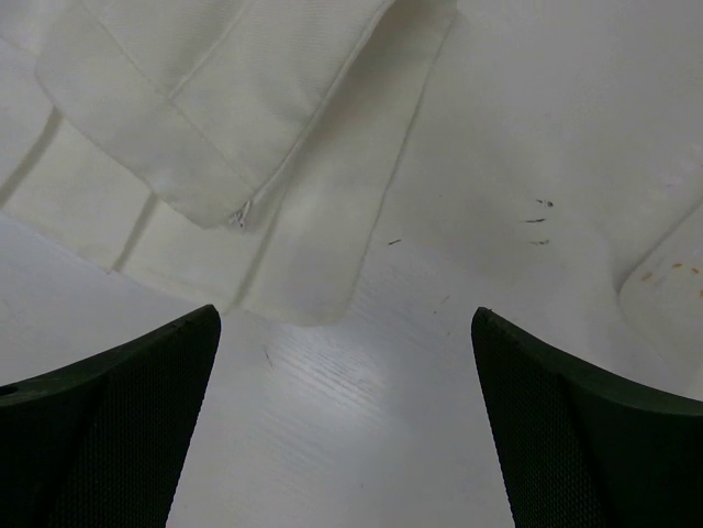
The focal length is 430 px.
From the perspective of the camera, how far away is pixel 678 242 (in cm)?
24.6

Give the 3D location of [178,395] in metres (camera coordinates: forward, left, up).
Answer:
(0.115, 0.049, -0.036)

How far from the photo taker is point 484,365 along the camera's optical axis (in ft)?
0.438

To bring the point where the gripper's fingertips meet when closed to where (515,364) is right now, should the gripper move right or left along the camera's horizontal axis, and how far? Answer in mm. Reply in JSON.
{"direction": "right", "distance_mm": 44}

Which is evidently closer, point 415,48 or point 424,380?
point 415,48

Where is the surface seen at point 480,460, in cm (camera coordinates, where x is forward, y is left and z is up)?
(29.1, -8.1, -13.5)

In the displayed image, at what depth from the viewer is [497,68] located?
0.210 m

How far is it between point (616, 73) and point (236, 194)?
0.198 metres

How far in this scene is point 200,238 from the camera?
22.0 cm

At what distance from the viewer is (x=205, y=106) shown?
0.547 ft

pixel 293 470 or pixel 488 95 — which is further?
pixel 293 470

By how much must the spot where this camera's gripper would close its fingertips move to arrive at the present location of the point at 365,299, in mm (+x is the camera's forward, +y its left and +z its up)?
(93, -8, -3)

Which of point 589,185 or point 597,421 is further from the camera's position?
point 589,185

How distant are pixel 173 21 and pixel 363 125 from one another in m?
0.091

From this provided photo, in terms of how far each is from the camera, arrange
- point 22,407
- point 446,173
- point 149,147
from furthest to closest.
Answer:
point 446,173 → point 149,147 → point 22,407

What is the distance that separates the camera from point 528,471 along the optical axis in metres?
0.098

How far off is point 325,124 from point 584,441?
176 millimetres

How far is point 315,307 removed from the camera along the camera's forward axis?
9.44 inches

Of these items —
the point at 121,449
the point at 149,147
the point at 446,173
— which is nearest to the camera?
the point at 121,449

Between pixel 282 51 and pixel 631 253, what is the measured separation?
22.3 cm

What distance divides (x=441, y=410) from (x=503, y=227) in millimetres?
123

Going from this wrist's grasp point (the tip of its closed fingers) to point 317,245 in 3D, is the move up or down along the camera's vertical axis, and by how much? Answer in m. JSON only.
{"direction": "up", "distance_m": 0.027}

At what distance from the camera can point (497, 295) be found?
0.824 feet

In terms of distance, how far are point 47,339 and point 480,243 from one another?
0.786ft

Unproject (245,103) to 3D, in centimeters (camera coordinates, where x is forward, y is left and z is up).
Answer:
(16.6, 4.5, 6.1)

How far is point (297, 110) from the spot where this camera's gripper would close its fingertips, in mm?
80

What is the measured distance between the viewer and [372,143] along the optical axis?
215mm
